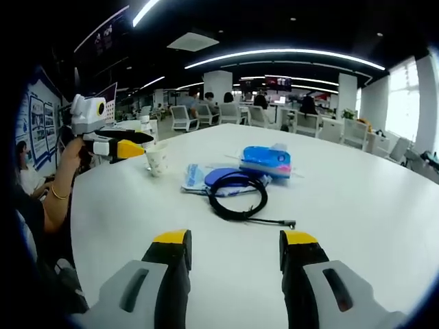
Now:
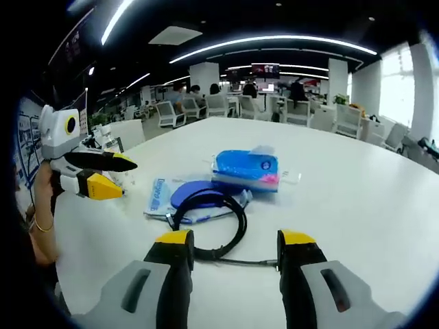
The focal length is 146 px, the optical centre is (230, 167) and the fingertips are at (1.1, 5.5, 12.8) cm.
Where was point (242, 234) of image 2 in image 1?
[265, 202]
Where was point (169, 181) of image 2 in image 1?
[201, 167]
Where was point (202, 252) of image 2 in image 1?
[234, 214]
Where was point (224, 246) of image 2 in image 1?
[252, 210]
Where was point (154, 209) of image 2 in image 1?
[190, 185]
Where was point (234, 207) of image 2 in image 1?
[257, 186]
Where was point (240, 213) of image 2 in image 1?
[262, 190]
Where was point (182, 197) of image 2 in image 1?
[215, 177]
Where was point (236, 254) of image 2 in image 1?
[260, 217]
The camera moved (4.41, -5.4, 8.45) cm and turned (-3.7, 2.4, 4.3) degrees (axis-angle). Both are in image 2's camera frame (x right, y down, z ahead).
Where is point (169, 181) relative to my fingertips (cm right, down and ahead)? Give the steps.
Same point in image 1: (201, 167)
Lens distortion: too large to triangulate
Depth ~ 31.9 cm
Right of the camera ~ -14.5 cm
Down from the camera ~ 3.3 cm
Offset = (right, down, depth) - fingertips = (-14.5, 3.3, 31.9) - (1.1, 5.5, 12.8) = (-15.6, -2.2, 19.1) cm
Between the fingers? no
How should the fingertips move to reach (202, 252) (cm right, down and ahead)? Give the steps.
Same point in image 1: (234, 214)
Lens distortion: too large to triangulate
Depth ~ 18.0 cm
Right of the camera ~ -4.1 cm
Down from the camera ~ 12.1 cm
Offset = (right, down, depth) - fingertips = (-4.1, 12.1, 18.0) - (1.1, 5.5, 12.8) = (-5.2, 6.6, 5.2) cm
Between the fingers? no
